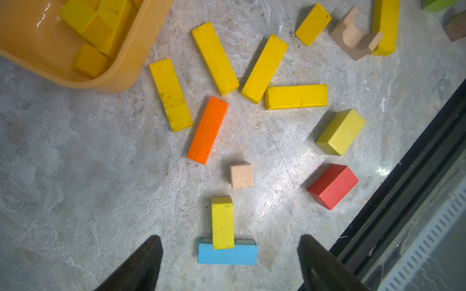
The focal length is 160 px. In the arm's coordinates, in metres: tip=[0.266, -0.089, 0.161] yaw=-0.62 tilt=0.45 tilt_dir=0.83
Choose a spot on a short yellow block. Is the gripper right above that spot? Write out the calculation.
Short yellow block: pixel (222, 203)
Spot straight below the gripper: (224, 181)
Offset right in the image ≈ -0.004 m
Offset up in the image ≈ -0.022 m
Image right, in the arm's axes = (cos(yaw), sin(yaw)) = (cos(-0.62), sin(-0.62)) = (0.814, -0.581)
Image up, in the arm's axes = (-sin(yaw), cos(yaw)) = (0.581, 0.814)
Move = offset right × image right + offset up × image up = -0.004 × (0.814, -0.581) + (-0.022) × (0.581, 0.814) = (-0.016, -0.016) m
Target = tip + move = (0.266, -0.089) + (-0.016, -0.016) = (0.250, -0.105) m
Length of the move = √((-0.016)² + (-0.016)²) = 0.023 m
Lined up (within 0.02 m)? 0.023 ≥ 0.02, so no
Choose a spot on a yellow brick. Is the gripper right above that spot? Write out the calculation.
Yellow brick: pixel (275, 47)
Spot straight below the gripper: (224, 181)
Offset right in the image ≈ 0.073 m
Offset up in the image ≈ 0.180 m
Image right, in the arm's axes = (cos(yaw), sin(yaw)) = (cos(-0.62), sin(-0.62)) = (0.814, -0.581)
Image up, in the arm's axes = (-sin(yaw), cos(yaw)) = (0.581, 0.814)
Move = offset right × image right + offset up × image up = 0.073 × (0.814, -0.581) + 0.180 × (0.581, 0.814) = (0.164, 0.104) m
Target = tip + move = (0.266, -0.089) + (0.164, 0.104) = (0.430, 0.015) m
Length of the move = √(0.164² + 0.104²) = 0.194 m
Lined up (within 0.02 m)? 0.194 ≥ 0.02, so no
